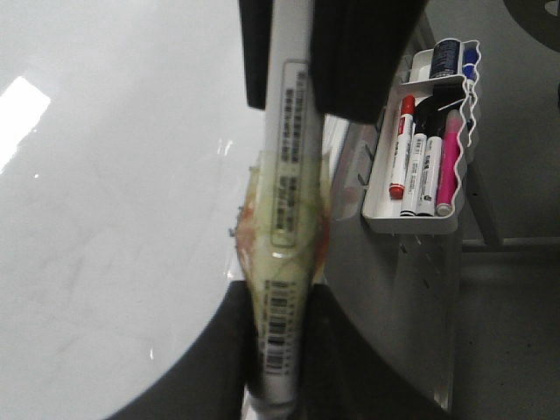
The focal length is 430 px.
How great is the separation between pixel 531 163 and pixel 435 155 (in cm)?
69.5

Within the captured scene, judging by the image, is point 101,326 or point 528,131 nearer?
point 101,326

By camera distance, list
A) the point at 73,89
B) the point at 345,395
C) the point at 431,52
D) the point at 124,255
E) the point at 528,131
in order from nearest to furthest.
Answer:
the point at 345,395
the point at 124,255
the point at 73,89
the point at 431,52
the point at 528,131

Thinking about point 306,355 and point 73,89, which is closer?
point 306,355

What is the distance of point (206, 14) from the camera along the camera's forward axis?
30.7 cm

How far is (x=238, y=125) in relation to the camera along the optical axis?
27.0 cm

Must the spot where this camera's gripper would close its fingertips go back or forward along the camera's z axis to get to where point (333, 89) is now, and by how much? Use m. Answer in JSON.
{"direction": "back", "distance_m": 0.019}

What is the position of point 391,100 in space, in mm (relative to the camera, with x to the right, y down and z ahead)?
(136, -113, 529)

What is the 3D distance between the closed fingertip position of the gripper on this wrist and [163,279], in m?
0.114

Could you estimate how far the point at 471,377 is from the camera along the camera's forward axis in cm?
92.6

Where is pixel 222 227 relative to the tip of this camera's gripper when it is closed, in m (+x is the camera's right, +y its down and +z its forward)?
(-0.031, -0.014, 0.119)

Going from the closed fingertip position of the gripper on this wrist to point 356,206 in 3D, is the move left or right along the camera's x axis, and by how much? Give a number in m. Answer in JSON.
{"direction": "right", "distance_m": 0.075}

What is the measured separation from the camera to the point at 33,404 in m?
0.177

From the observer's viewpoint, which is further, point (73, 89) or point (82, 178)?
point (73, 89)

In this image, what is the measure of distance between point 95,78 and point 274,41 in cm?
19.5

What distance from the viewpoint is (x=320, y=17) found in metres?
0.091

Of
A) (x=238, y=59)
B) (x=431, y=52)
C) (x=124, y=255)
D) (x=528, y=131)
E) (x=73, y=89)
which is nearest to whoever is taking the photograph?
(x=124, y=255)

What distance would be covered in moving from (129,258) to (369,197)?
28.0cm

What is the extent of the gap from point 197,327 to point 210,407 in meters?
0.153

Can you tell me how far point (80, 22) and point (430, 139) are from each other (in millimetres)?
346

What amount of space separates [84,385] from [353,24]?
0.591 ft

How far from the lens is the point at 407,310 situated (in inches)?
19.75

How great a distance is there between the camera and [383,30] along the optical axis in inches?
3.56

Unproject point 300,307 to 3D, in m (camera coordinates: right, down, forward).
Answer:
(0.005, 0.028, 0.105)

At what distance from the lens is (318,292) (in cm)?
10.5

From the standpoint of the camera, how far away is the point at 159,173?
23.9cm

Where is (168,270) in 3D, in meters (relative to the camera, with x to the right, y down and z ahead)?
(-0.056, 0.039, 0.217)
